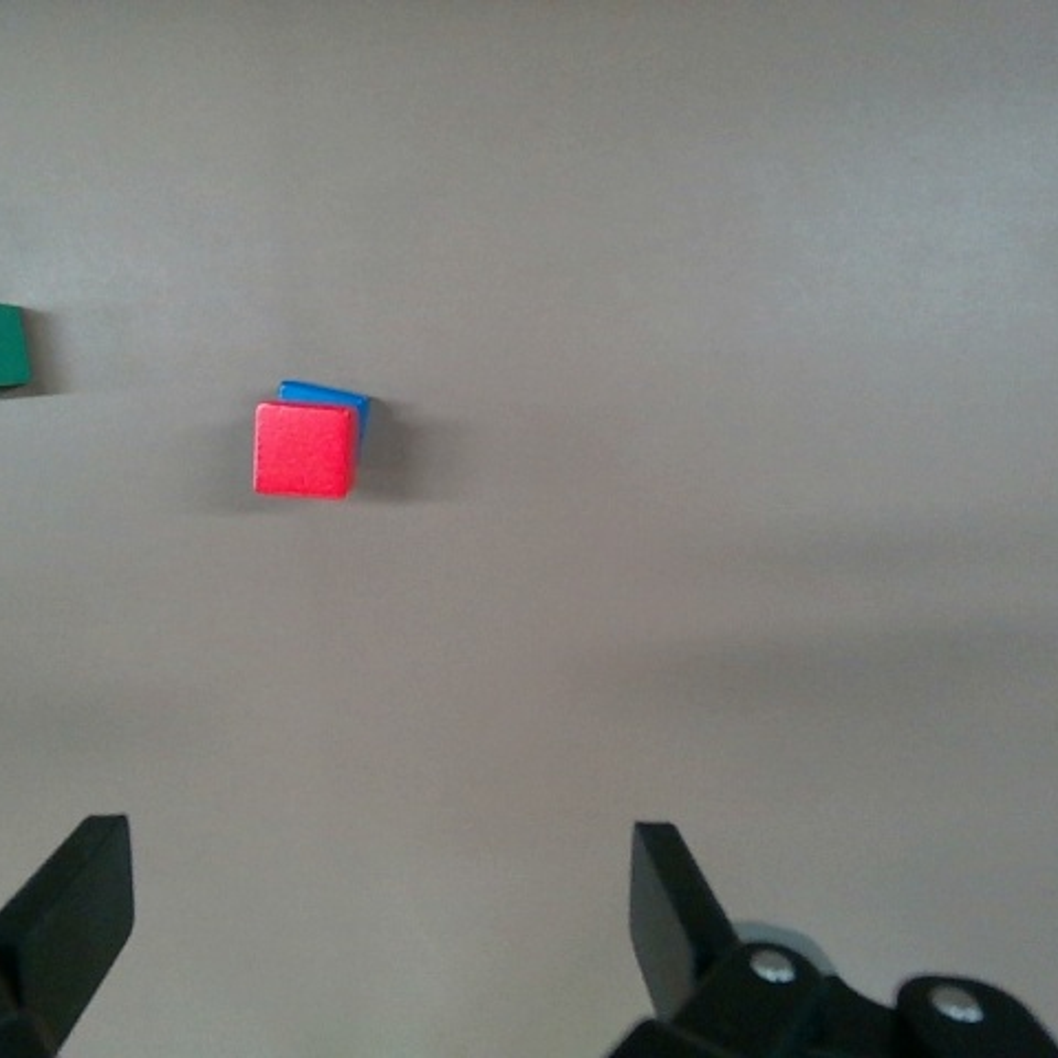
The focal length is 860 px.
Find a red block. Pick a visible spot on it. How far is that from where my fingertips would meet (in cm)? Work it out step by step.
Where the fingertips would meet: pixel (390, 843), depth ≈ 16.4 cm
Red block: pixel (305, 441), depth ≈ 45.4 cm
Forward = object depth − fingertip depth = 45.4 − 16.4 = 29.0 cm
Right of the fingertips ≈ -6.4 cm
Down from the fingertips ≈ -10.8 cm
Total distance = √(forward² + right² + down²) = √(29.0² + (-6.4)² + (-10.8)²) = 31.6 cm
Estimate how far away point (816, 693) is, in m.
0.57
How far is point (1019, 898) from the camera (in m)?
0.59
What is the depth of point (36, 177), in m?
0.53
